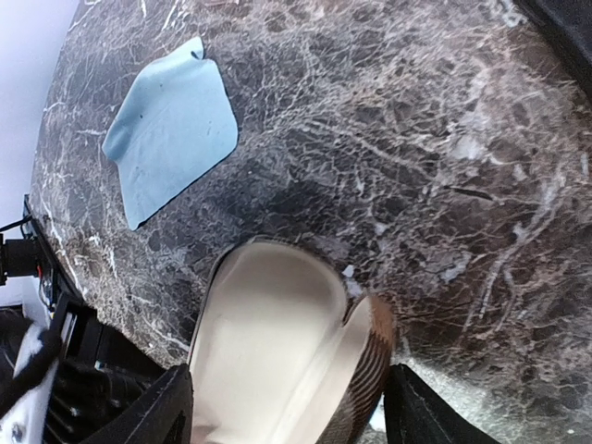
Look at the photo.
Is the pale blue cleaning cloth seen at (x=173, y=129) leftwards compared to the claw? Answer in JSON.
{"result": true}
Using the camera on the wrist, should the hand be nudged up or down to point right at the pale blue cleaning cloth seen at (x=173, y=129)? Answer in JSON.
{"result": "up"}
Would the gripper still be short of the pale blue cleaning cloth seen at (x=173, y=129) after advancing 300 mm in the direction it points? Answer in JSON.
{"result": false}
